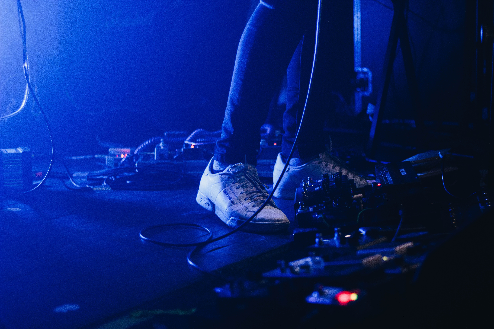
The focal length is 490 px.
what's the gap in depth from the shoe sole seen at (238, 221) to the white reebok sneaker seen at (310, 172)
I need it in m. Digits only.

0.22

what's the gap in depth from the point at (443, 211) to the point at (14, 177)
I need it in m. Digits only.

0.61

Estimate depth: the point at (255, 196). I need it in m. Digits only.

1.28

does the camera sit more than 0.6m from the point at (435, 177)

Yep

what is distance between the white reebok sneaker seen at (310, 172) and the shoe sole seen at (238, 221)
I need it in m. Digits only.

0.33

